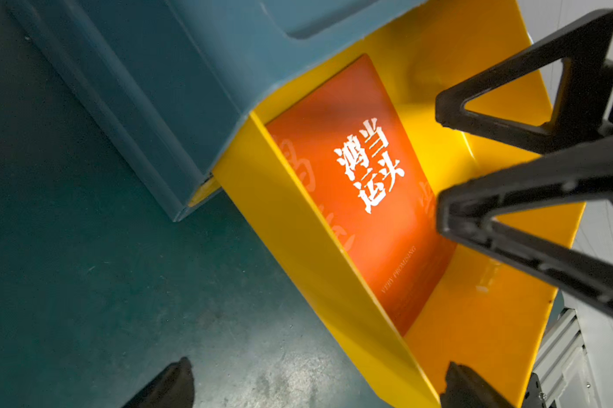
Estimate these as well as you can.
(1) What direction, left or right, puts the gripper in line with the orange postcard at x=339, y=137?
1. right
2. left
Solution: 1
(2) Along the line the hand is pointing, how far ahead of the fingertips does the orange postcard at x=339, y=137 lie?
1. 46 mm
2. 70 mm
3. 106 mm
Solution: 3
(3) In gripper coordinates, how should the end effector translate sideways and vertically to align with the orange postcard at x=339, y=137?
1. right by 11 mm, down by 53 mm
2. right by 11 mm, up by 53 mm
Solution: 2
